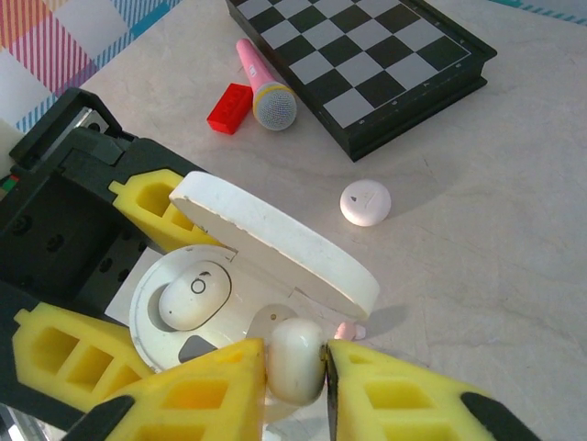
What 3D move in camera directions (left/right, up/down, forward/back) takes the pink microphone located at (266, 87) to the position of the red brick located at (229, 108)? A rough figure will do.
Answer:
left: 5cm, down: 1cm and forward: 4cm
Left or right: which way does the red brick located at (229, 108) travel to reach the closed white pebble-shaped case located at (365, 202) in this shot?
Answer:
right
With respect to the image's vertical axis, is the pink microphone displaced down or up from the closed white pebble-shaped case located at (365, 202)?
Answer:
up
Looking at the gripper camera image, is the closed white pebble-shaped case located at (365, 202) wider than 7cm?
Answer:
nope
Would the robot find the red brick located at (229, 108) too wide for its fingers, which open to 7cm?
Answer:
nope
